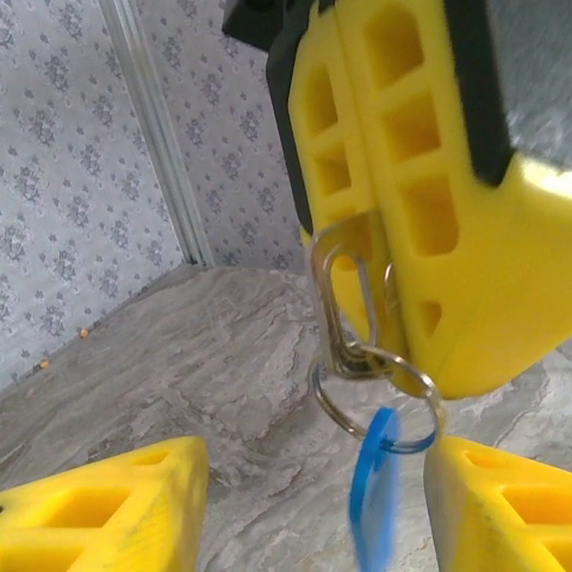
Operator: For alignment with the keys seen at (x=373, y=493), would you move the gripper left or right?
Robot: right
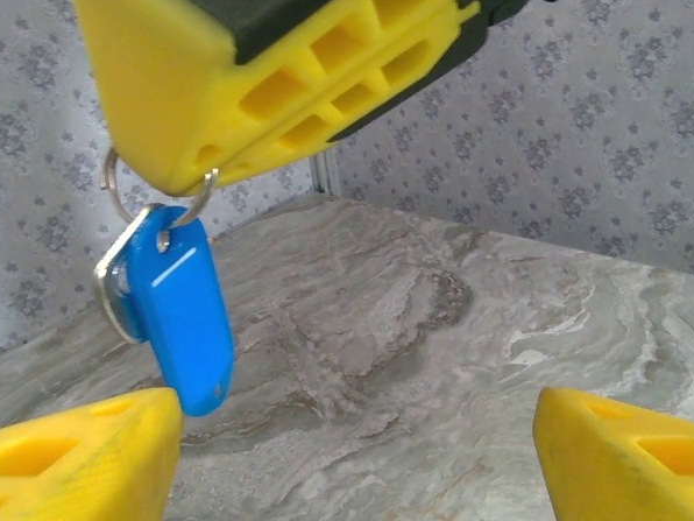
Operator: For alignment with the keys, would you move the gripper left or right?
Robot: left
